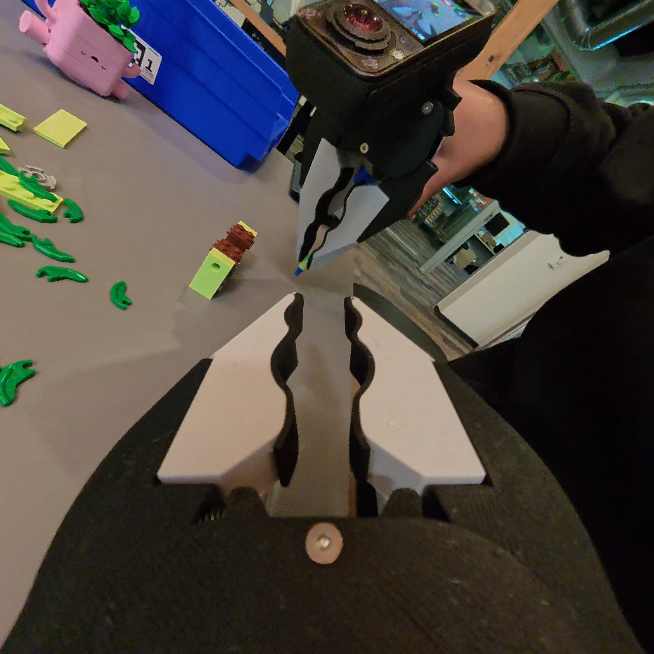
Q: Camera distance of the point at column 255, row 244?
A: approximately 12.0in
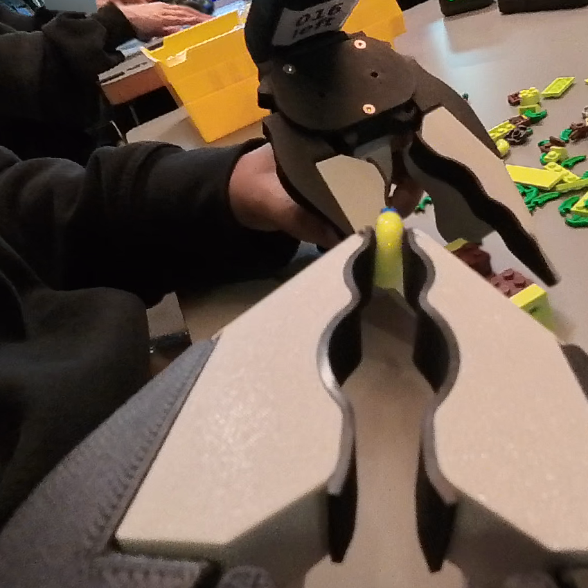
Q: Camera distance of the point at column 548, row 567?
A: approximately 2.3in
